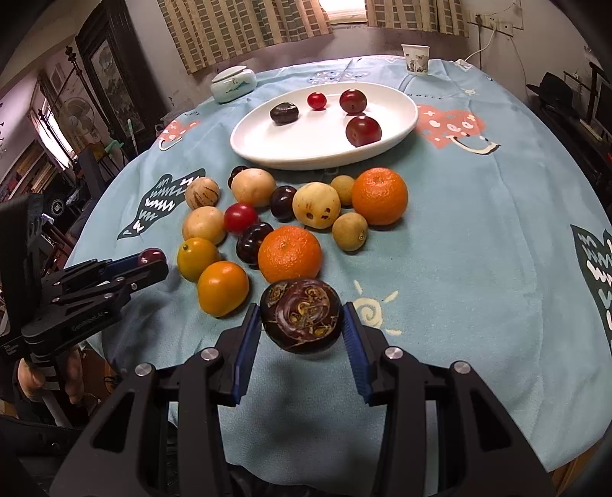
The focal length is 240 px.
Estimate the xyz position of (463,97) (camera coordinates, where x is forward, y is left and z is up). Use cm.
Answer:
(28.8, -29.7, 28.2)

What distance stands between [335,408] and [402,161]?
24.0cm

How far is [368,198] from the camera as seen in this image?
16.7 cm

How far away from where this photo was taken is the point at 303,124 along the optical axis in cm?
31.6

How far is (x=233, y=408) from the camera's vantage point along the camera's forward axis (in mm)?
123

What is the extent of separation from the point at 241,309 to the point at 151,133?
5.872ft

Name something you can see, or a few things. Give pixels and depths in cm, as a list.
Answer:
- dark brown patterned fruit (301, 314): 10.7 cm

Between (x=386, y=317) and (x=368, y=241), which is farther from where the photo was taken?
(x=368, y=241)

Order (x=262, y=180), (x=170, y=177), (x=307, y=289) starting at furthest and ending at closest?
(x=170, y=177) → (x=262, y=180) → (x=307, y=289)

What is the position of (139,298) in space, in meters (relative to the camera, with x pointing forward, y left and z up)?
(0.198, 0.171, -0.051)

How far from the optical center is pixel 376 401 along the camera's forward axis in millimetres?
61

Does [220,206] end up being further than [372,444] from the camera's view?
Yes

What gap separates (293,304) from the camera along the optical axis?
10.9 centimetres

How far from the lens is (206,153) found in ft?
1.163

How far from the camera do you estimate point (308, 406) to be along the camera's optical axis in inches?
4.60

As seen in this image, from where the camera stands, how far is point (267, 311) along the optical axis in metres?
0.111

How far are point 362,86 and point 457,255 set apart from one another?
12.65 inches

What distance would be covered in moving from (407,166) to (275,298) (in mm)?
200
